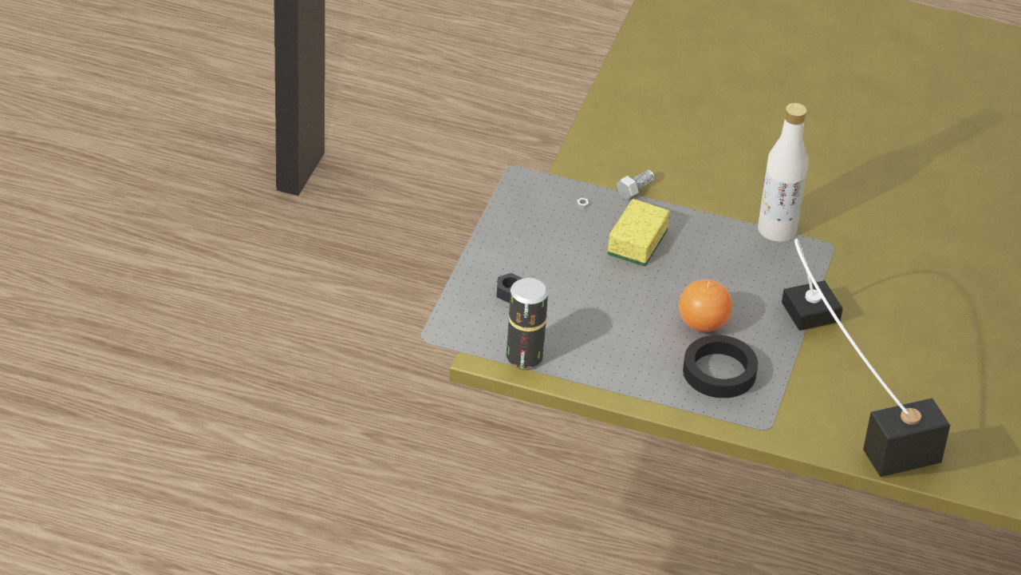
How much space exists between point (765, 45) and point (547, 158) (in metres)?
1.18

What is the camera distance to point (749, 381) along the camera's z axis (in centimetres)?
373.4

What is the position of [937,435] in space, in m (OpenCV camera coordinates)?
(0.586, 0.203, 3.613)

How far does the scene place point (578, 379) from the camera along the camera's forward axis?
12.289ft

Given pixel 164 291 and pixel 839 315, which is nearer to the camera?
pixel 839 315

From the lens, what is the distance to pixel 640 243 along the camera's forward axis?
12.826 feet

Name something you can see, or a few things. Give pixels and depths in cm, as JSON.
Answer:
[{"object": "sponge", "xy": [638, 232], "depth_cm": 392.7}]

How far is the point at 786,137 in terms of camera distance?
3.88 m

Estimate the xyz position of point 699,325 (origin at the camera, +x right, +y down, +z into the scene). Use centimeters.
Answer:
(27.2, 5.5, 379.8)

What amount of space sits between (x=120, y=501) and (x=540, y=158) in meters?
1.26

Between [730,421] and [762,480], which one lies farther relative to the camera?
[762,480]

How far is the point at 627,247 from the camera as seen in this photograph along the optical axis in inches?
154.38

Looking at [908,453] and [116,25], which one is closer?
[908,453]

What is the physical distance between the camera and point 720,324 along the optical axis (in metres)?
3.80

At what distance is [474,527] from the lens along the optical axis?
4.70m

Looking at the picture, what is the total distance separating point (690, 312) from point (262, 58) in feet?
6.91

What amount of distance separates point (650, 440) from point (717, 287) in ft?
3.65

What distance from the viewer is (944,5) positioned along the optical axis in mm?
5945
